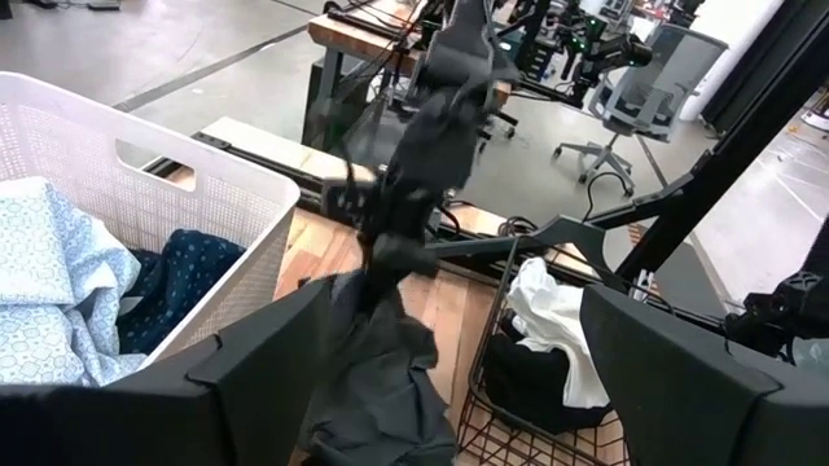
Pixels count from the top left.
**Question:** How much should the hand move in the plane at right angles to the fingers to point right at the dark cloth at 525,374, in mm?
**Answer:** right 109, then down 249

**Question:** From the tips of the fingers, how far forward along the approach axis is the dark cloth at 525,374, in mm? Leave out the unit.
**Answer:** 290

**Question:** How far are the tips of the gripper jaws from the navy dotted cloth at 183,271, in mm? Leave out the unit.
**Answer:** 302

